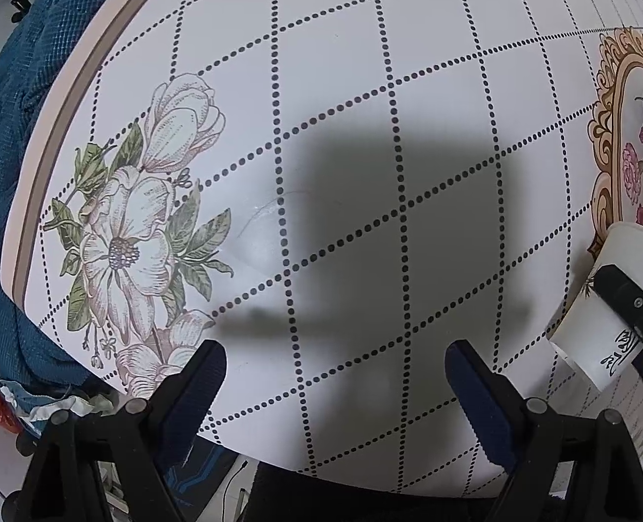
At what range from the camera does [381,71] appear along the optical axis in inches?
7.58

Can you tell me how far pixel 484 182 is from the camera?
20.6cm

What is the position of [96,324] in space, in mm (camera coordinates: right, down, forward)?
(-206, 58, 218)

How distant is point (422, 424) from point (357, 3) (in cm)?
37.2

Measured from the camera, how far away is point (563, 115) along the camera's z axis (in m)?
0.196

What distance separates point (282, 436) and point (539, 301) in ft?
0.860

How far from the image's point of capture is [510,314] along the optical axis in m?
0.224

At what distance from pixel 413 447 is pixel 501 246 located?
0.202 m

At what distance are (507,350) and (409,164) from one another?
0.608ft

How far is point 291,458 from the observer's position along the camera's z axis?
0.239 metres

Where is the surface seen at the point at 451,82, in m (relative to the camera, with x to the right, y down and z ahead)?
(0.101, -0.141, 0.193)

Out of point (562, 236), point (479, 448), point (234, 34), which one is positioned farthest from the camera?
point (479, 448)

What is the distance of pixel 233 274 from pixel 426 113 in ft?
0.612

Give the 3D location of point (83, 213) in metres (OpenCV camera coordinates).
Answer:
(-0.209, -0.041, 0.204)

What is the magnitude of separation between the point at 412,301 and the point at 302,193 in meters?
0.112

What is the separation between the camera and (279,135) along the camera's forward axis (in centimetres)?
20.0

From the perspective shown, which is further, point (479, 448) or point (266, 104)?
point (479, 448)

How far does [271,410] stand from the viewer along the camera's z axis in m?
0.231

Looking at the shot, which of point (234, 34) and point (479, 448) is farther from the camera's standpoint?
point (479, 448)

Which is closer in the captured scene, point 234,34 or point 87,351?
point 234,34

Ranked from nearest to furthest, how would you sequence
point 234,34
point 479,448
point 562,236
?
point 234,34, point 562,236, point 479,448

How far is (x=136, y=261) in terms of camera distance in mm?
211

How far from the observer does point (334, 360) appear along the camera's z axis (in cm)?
22.5
